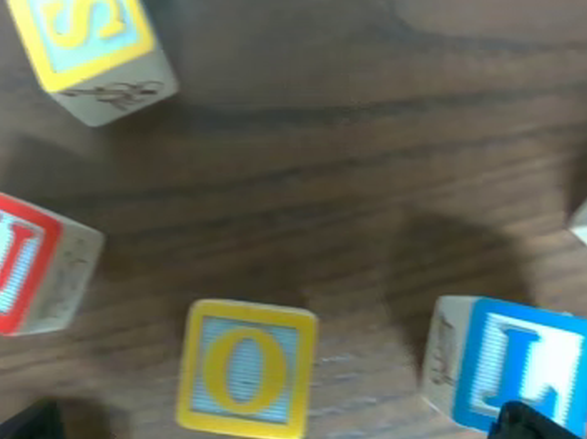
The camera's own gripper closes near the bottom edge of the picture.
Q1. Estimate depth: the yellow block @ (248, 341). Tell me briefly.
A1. 0.125m.

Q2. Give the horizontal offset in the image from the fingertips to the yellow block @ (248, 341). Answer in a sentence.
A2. It comes to 0.005m left.

